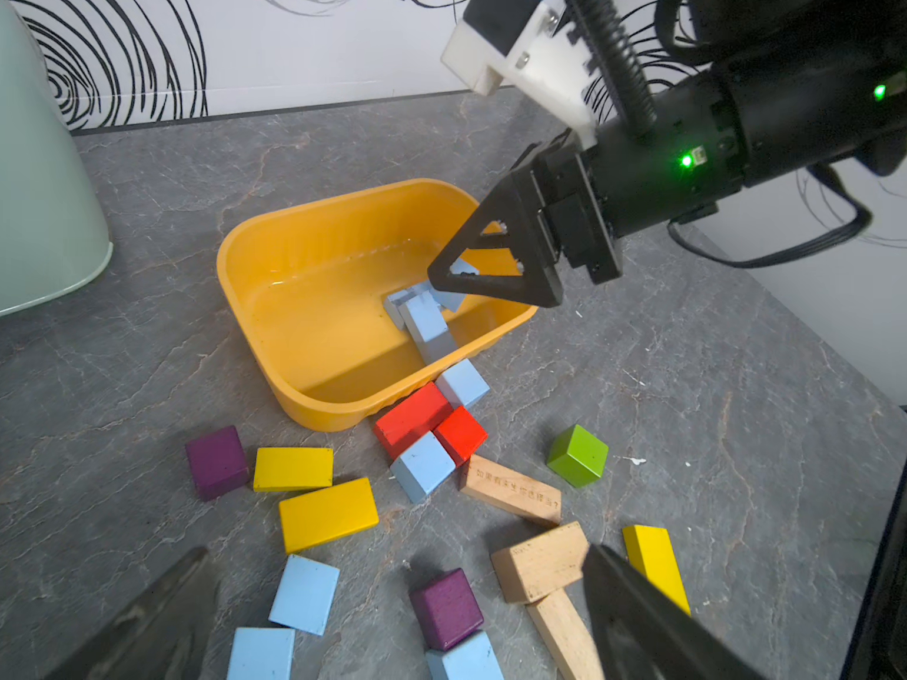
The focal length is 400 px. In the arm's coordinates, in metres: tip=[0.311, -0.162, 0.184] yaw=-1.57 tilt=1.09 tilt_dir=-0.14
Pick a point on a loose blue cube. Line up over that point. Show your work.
Loose blue cube: pixel (305, 595)
Going straight down, the gripper lands at: (326, 592)
Gap right in the picture ≈ -0.011 m
Gap up in the picture ≈ -0.001 m
Picture right, in the arm's axes = (cos(yaw), sin(yaw)) = (cos(-1.57), sin(-1.57)) = (0.001, -1.000)
Picture up, in the arm's axes = (-sin(yaw), cos(yaw)) = (1.000, 0.001)
Move = gap right * picture right + gap up * picture up = -0.011 * (0.001, -1.000) + (-0.001) * (1.000, 0.001) = (-0.001, 0.011) m
New position = tip + move = (0.311, -0.162) + (-0.001, 0.011) = (0.310, -0.151) m
Length of the move = sqrt((-0.001)^2 + 0.011^2) = 0.011 m
Lined up before the move (within 0.02 m)? 0.011 < 0.02, so yes
